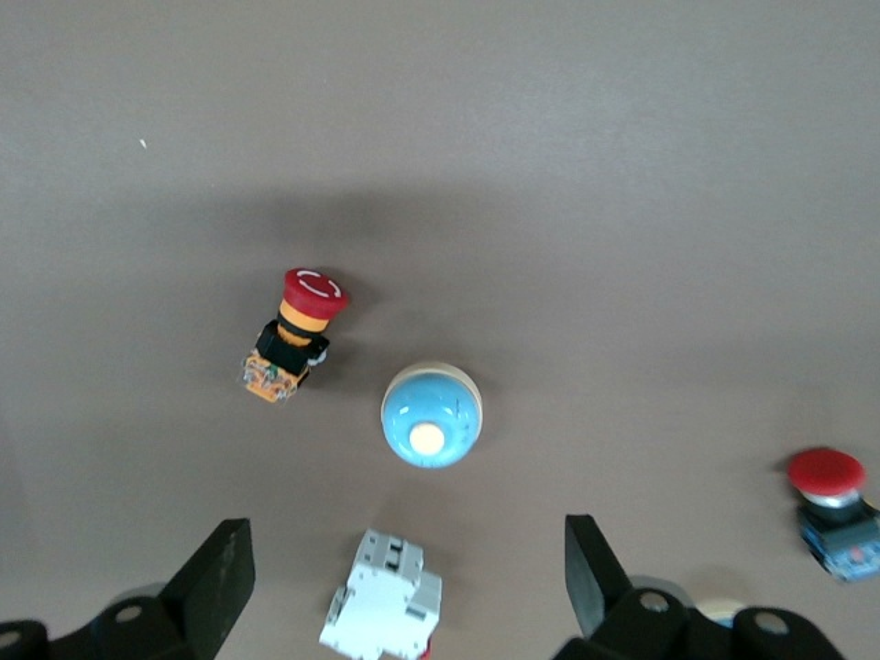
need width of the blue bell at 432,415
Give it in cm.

approximately 6.1 cm

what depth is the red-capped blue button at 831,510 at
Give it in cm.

approximately 31.7 cm

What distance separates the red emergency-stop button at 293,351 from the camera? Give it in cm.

approximately 30.9 cm

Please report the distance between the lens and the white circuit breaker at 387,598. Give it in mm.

approximately 348 mm

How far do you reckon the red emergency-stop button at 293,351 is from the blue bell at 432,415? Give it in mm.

approximately 89 mm

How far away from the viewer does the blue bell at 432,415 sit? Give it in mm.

approximately 305 mm

